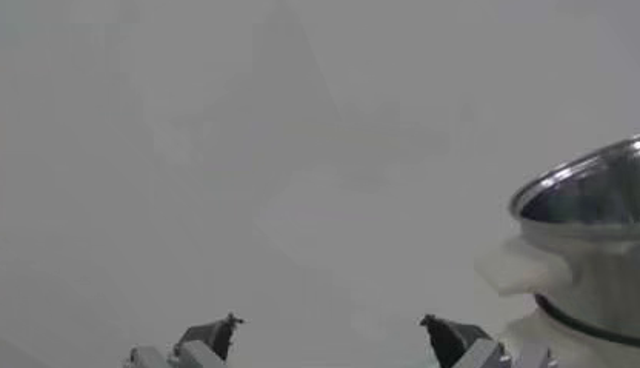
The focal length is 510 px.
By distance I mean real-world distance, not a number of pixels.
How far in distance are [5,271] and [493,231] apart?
575mm

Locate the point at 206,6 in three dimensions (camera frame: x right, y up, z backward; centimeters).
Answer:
(-12.3, 19.1, -55.4)

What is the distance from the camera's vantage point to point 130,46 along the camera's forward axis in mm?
556

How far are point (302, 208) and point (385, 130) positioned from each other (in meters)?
0.13

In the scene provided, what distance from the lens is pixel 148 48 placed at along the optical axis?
55.7 cm

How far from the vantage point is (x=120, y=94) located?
0.56m

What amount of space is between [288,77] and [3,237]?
0.38m

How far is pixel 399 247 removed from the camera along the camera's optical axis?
1.924 ft

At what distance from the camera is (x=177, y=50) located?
558 mm

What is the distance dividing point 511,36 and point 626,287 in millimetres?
370

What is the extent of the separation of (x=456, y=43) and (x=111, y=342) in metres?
0.53

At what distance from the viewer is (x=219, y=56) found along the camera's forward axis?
559 mm

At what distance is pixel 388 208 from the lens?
582 millimetres

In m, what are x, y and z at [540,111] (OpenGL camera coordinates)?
(0.248, 0.081, -0.580)

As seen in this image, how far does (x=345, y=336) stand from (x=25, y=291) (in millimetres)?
385

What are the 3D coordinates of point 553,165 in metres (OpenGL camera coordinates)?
(0.265, 0.020, -0.586)

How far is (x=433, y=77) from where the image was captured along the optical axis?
57.0 centimetres

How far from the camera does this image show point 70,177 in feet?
1.87
